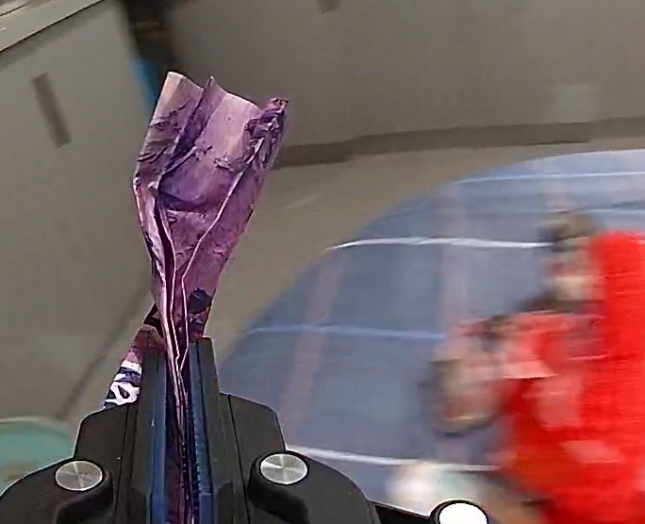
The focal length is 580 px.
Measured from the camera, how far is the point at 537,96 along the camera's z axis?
1682mm

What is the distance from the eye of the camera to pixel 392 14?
63.01 inches

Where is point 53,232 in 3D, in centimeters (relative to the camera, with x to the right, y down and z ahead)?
(-51.3, -5.4, 103.2)

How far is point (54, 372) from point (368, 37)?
4.163 ft

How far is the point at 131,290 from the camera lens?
1.328 meters

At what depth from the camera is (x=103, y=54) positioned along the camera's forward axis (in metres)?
1.184

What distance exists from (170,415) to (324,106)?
5.838 feet

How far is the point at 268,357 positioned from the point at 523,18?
1.550 meters

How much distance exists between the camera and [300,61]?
1722 millimetres

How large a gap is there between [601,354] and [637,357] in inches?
0.61

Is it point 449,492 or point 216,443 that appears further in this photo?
point 449,492

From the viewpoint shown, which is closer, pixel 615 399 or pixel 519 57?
pixel 615 399

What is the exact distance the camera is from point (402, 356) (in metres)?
0.342

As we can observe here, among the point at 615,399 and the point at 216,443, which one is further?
the point at 615,399

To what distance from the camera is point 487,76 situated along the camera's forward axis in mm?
1671

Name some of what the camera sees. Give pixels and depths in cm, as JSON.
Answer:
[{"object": "crumpled purple wrapper", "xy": [204, 201], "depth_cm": 11.9}]

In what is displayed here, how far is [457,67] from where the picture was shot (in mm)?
1668

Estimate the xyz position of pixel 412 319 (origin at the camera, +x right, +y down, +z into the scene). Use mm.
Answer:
(58, 36, 367)
